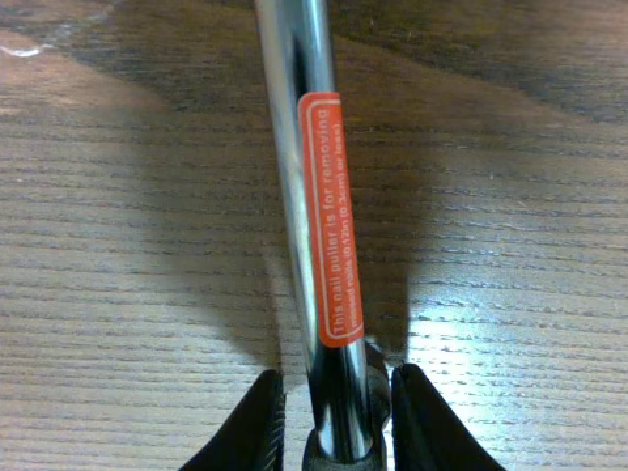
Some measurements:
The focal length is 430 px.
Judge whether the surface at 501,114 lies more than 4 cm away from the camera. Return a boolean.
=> True
